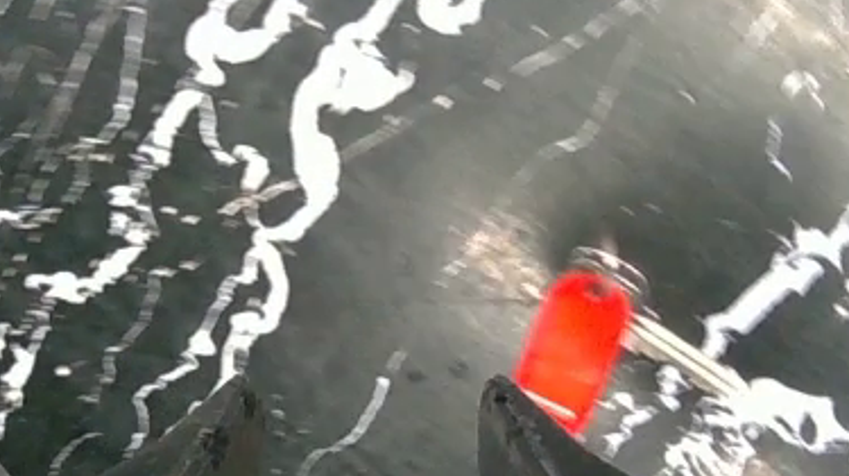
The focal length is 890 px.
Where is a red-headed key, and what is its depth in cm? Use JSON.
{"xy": [585, 316], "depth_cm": 22.7}
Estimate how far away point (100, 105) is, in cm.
28.2
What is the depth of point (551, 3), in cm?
22.2
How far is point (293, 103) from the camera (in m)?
0.26
